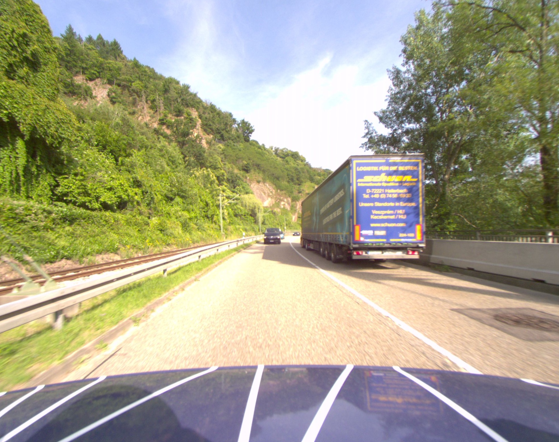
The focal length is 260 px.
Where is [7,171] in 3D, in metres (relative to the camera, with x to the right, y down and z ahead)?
(-14.91, -2.73, 13.53)

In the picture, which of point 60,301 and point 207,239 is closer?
point 60,301

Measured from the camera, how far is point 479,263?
8230 millimetres

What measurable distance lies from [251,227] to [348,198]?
6000 cm

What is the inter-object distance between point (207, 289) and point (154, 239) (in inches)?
595

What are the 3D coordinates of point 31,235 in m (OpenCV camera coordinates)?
(-11.00, 0.65, 10.85)

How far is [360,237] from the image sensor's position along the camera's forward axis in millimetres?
8519

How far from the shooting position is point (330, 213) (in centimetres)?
1238

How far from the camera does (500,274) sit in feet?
24.5

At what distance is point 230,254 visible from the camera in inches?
633

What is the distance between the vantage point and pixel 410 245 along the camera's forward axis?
8186 mm

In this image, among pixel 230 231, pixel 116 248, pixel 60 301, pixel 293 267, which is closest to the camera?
pixel 60 301

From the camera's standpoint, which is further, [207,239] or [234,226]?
[234,226]

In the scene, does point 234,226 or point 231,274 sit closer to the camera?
point 231,274

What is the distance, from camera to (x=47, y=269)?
10.5 metres

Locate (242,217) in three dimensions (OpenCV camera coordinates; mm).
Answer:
(-11317, -994, 77412)

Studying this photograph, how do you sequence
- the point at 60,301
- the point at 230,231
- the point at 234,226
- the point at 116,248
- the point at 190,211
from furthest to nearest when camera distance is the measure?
the point at 234,226 > the point at 230,231 > the point at 190,211 > the point at 116,248 > the point at 60,301

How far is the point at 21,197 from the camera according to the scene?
14.7 metres

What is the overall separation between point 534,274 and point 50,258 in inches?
653

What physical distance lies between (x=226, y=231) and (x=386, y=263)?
38.3 metres

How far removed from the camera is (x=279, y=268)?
37.2 feet

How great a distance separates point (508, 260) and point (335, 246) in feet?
19.0

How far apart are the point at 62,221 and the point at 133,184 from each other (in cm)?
1328
